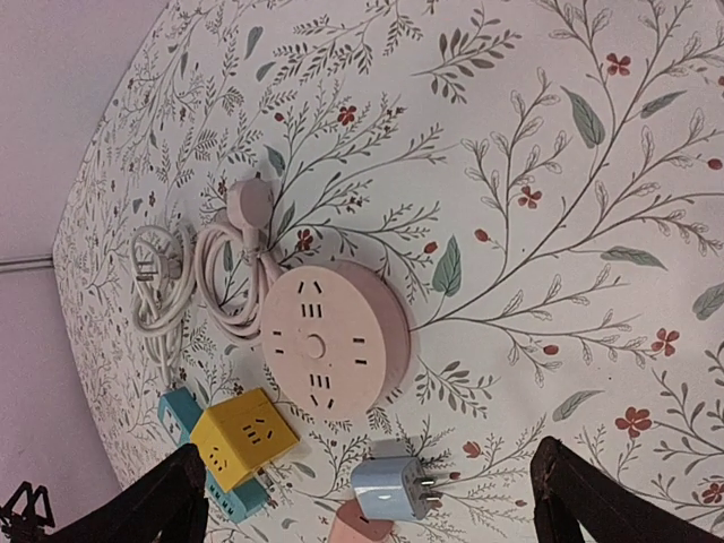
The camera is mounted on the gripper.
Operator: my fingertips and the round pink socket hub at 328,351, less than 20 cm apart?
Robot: Yep.
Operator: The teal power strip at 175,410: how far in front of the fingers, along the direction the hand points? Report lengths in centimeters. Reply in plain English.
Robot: 20.2 cm ahead.
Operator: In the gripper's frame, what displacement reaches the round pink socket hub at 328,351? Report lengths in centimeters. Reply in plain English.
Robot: You'd move 2.2 cm to the left, 5.3 cm down and 12.3 cm forward.
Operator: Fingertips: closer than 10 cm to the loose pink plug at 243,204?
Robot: Nope.
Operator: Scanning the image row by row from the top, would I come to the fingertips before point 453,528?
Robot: Yep.
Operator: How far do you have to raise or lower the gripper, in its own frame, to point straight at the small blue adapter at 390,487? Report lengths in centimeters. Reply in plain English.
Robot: The up/down offset of the small blue adapter at 390,487 from the tool axis, in the gripper's own frame, is 12.8 cm down.
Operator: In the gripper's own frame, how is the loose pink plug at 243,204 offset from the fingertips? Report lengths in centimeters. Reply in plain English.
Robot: Measured from the fingertips in gripper coordinates, the loose pink plug at 243,204 lies 8.2 cm to the left, 2.2 cm up and 18.6 cm forward.
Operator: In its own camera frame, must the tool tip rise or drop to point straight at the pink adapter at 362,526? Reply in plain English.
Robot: Down in the wrist-cam view.
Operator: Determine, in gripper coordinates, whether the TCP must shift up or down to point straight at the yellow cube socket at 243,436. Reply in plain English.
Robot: In the tool frame, pointing straight at the yellow cube socket at 243,436 requires the gripper to move down.
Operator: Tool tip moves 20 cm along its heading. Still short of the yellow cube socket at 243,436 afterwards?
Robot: Nope.
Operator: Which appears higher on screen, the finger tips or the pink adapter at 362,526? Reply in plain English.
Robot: In the shot, the finger tips appear higher than the pink adapter at 362,526.
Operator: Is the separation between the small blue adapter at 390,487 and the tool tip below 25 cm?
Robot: Yep.
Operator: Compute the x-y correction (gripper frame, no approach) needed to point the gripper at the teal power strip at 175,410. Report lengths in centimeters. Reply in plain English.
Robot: Aligning the claw with the teal power strip at 175,410 in the tool frame takes 20.0 cm to the left and 19.9 cm down.
